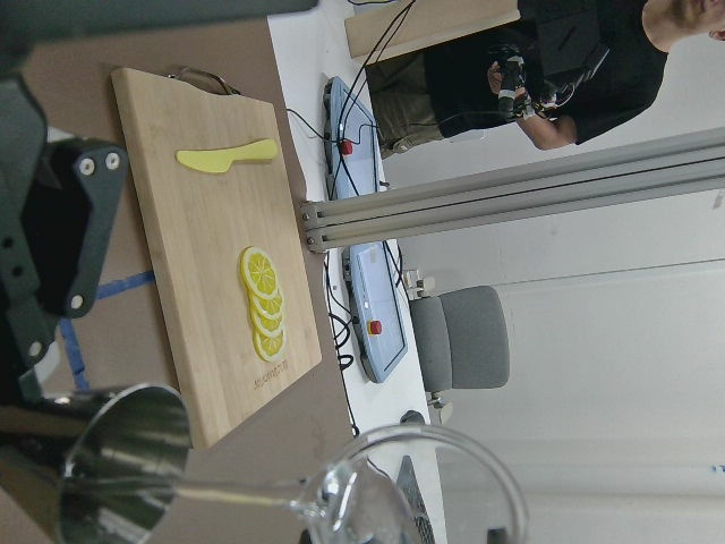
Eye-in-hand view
Operator: Pick the nearer of the spot at pixel (x=307, y=432) and the spot at pixel (x=633, y=362). Reply in plain English.
Robot: Of the spot at pixel (x=307, y=432) and the spot at pixel (x=633, y=362), the camera is closer to the spot at pixel (x=307, y=432).
Operator: At what distance from the camera does the spot at pixel (x=455, y=261) appear? Reply in plain English.
Robot: The range from the camera to the spot at pixel (x=455, y=261) is 2.6 m.
Operator: At what distance from the camera does the spot at pixel (x=630, y=237) appear? Reply in plain English.
Robot: The estimated depth of the spot at pixel (x=630, y=237) from the camera is 2.3 m.
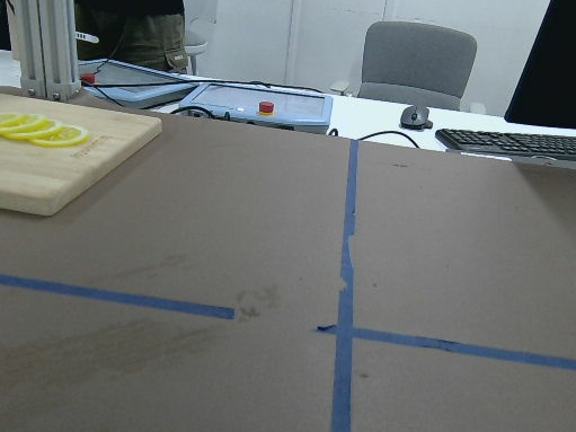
Operator: Pick the nearer of the spot at pixel (x=211, y=346) and the spot at pixel (x=245, y=220). Reply in plain English.
Robot: Of the spot at pixel (x=211, y=346) and the spot at pixel (x=245, y=220), the camera is closer to the spot at pixel (x=211, y=346).
Operator: At what distance from the camera does the spot at pixel (x=276, y=336) appear? Reply in plain English.
Robot: The range from the camera to the spot at pixel (x=276, y=336) is 0.3 m.
Operator: At what distance from the camera does the spot at pixel (x=574, y=175) appear? Reply in plain English.
Robot: The estimated depth of the spot at pixel (x=574, y=175) from the camera is 0.7 m.
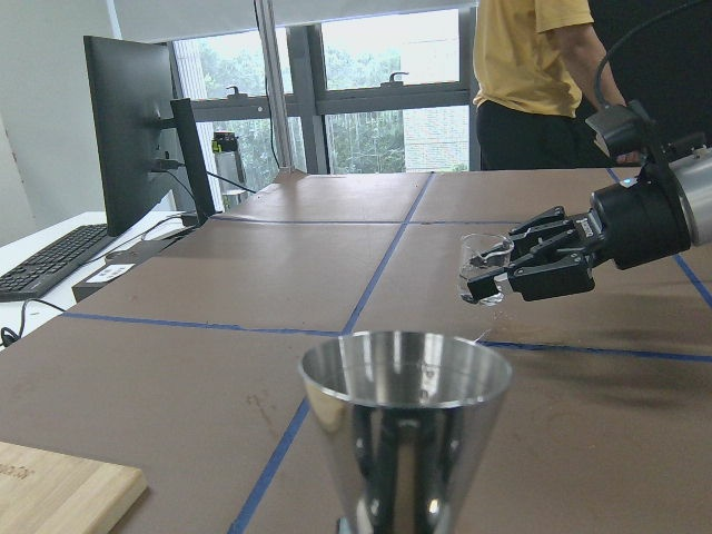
Operator: Pick the nearer of the spot at pixel (x=152, y=78) and the spot at pixel (x=87, y=329). Reply in plain English.
Robot: Of the spot at pixel (x=152, y=78) and the spot at pixel (x=87, y=329), the camera is closer to the spot at pixel (x=87, y=329).
Operator: At what distance from the camera does the spot at pixel (x=112, y=105) appear? Reply in plain English.
Robot: The range from the camera to the spot at pixel (x=112, y=105) is 0.8 m.
Operator: At what distance from the camera does the spot at pixel (x=147, y=388) appear? Reply in plain English.
Robot: The estimated depth of the spot at pixel (x=147, y=388) from the camera is 0.5 m.
